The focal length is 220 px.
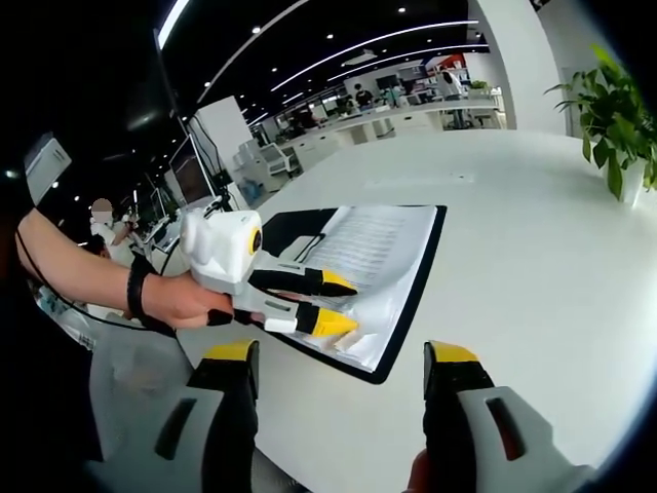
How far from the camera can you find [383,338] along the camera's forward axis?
0.21 m

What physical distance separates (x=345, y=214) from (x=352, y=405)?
0.36 metres

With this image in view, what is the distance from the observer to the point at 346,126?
7.965 feet

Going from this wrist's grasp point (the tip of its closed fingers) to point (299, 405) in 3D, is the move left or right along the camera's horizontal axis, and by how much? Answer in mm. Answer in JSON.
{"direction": "left", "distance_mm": 43}

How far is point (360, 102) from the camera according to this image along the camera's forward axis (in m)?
4.62

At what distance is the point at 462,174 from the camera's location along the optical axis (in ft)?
1.43

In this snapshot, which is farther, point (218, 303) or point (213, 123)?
point (213, 123)

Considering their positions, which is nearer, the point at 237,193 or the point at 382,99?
the point at 237,193

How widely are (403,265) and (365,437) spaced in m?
0.21

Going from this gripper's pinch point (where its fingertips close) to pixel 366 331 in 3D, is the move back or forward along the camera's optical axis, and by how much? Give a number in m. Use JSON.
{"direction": "forward", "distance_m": 0.090}

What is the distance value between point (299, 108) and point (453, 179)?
18.261 ft

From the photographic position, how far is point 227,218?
0.613ft

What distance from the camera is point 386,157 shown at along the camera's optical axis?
716 millimetres

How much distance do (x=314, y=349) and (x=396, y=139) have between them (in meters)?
1.01

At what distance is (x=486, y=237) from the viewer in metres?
0.26

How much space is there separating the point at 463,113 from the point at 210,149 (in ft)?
16.79

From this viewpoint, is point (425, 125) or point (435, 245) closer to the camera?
point (435, 245)

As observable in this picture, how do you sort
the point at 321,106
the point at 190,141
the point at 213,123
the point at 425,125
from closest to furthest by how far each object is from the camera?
the point at 190,141
the point at 425,125
the point at 213,123
the point at 321,106

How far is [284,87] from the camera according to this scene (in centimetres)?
436.7

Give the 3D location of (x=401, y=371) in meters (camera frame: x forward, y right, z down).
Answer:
(0.178, 0.062, 0.114)

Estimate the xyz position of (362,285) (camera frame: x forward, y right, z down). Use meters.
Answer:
(0.278, 0.034, 0.044)

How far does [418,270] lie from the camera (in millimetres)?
268

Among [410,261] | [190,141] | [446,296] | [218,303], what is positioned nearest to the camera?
[218,303]

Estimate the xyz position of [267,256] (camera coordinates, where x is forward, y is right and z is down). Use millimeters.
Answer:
(256, -85, 6)

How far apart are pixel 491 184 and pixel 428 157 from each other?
0.910ft

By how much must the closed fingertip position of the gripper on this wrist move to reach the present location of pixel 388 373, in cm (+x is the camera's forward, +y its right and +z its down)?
(5.5, 4.6, 5.5)

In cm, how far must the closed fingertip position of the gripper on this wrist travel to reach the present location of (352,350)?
8.8
